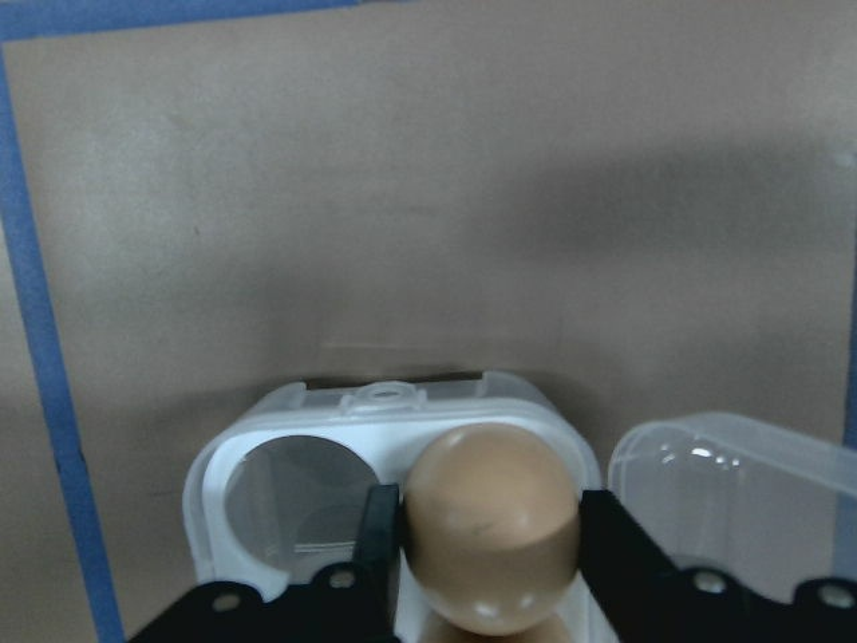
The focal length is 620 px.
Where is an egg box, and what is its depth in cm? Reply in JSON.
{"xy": [715, 482], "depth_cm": 18.8}
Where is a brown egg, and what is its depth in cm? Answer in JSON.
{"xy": [492, 519], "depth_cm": 13.2}
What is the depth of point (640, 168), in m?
0.172
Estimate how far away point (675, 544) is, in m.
0.192
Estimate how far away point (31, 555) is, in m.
0.211
